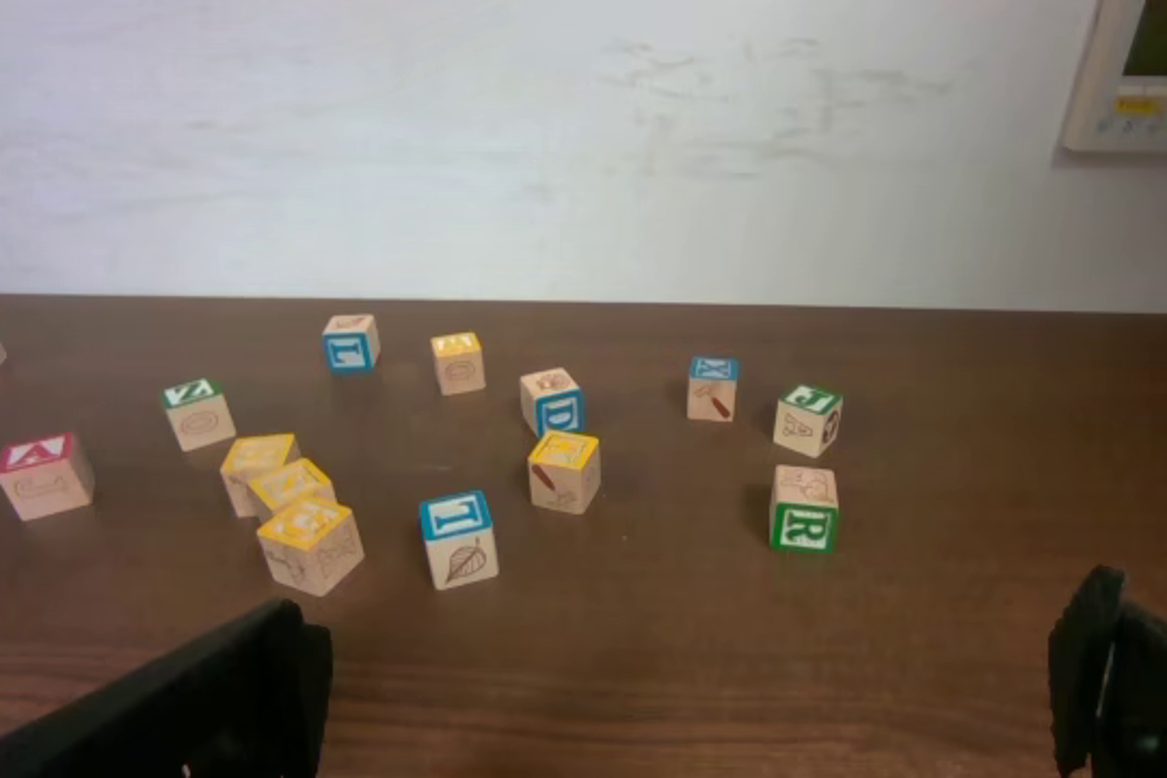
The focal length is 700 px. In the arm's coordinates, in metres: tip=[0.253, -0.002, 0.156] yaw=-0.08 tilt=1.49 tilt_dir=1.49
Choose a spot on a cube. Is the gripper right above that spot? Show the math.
Cube: pixel (42, 465)
Where the gripper would land: below the image
Error right in the image ≈ -0.317 m
Error up in the image ≈ 0.223 m
Image right, in the arm's axes = (cos(yaw), sin(yaw)) = (cos(-0.08), sin(-0.08)) = (0.997, -0.080)
Image up, in the arm's axes = (-sin(yaw), cos(yaw)) = (0.080, 0.997)
Move = error right × image right + error up × image up = -0.317 × (0.997, -0.080) + 0.223 × (0.080, 0.997) = (-0.298, 0.248) m
New position = tip + move = (0.253, -0.002) + (-0.298, 0.248) = (-0.045, 0.246) m
Length of the move = √((-0.298)² + 0.248²) = 0.388 m
Lined up (within 0.02 m)? 0.388 ≥ 0.02, so no
